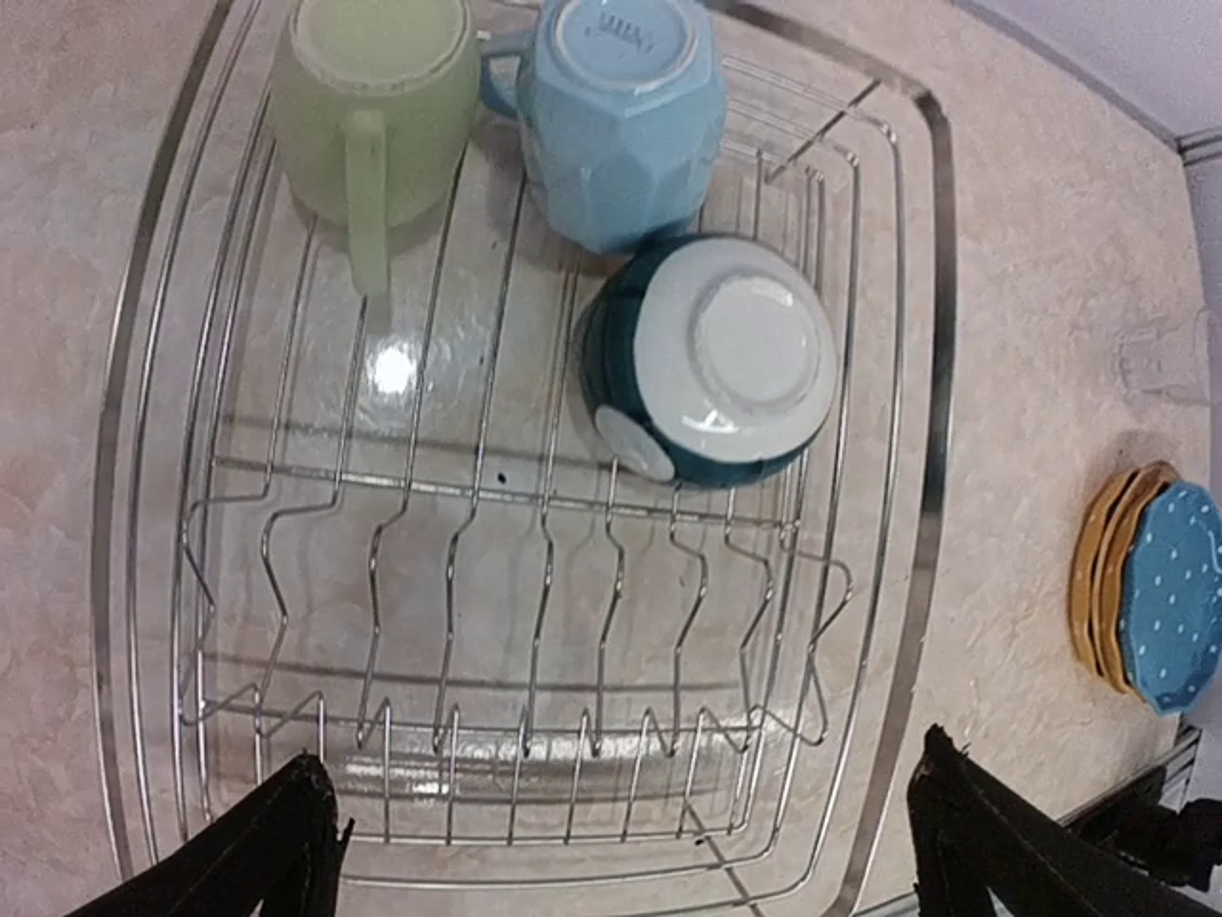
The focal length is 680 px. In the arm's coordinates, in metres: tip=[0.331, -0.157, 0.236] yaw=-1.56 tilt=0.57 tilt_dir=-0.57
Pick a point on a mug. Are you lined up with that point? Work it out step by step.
Mug: at (617, 104)
Where the gripper would land: (460, 578)
Error right in the image: about 0.033 m
Error up in the image: about 0.161 m
Image right, in the arm's axes = (cos(yaw), sin(yaw)) = (cos(-1.56), sin(-1.56)) = (0.011, -1.000)
Image up, in the arm's axes = (-sin(yaw), cos(yaw)) = (1.000, 0.011)
Move = error right * image right + error up * image up = 0.033 * (0.011, -1.000) + 0.161 * (1.000, 0.011) = (0.161, -0.031) m
New position = tip + move = (0.331, -0.157) + (0.161, -0.031) = (0.492, -0.188) m
Distance to move = sqrt(0.161^2 + (-0.031)^2) = 0.164 m
Lined up (within 0.02 m)? 0.164 >= 0.02, so no
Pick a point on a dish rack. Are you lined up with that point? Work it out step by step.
Dish rack: at (587, 688)
Where the gripper would land: (460, 578)
Error right in the image: about 0.060 m
Error up in the image: about -0.061 m
Image right, in the arm's axes = (cos(yaw), sin(yaw)) = (cos(-1.56), sin(-1.56)) = (0.011, -1.000)
Image up, in the arm's axes = (-sin(yaw), cos(yaw)) = (1.000, 0.011)
Move = error right * image right + error up * image up = 0.060 * (0.011, -1.000) + (-0.061) * (1.000, 0.011) = (-0.060, -0.061) m
New position = tip + move = (0.331, -0.157) + (-0.060, -0.061) = (0.271, -0.218) m
Distance to move = sqrt((-0.060)^2 + (-0.061)^2) = 0.086 m
Lined up (within 0.02 m)? 0.086 >= 0.02, so no
